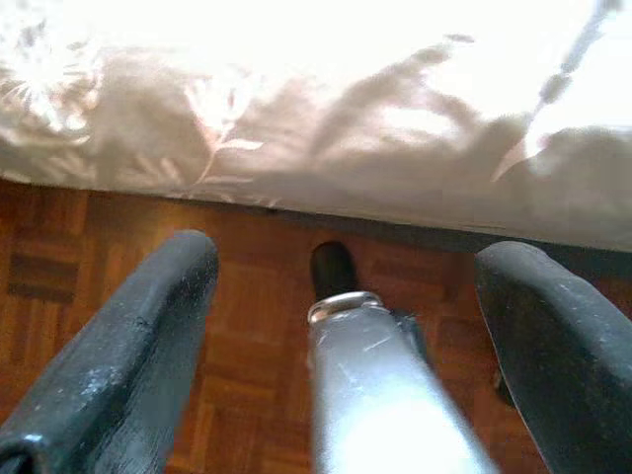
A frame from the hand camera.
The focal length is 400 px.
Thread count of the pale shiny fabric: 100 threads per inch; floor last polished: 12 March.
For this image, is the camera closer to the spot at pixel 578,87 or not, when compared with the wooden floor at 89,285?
Yes
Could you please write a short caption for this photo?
Dark gripper fingers and a silvery rod point toward a shiny, pale patterned fabric above a parquet floor.
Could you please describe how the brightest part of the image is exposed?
Overexposed, washed out to white
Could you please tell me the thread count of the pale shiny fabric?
The pale shiny fabric has a thread count of 100 threads per inch.
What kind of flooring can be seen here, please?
Reddish-brown wood parquet
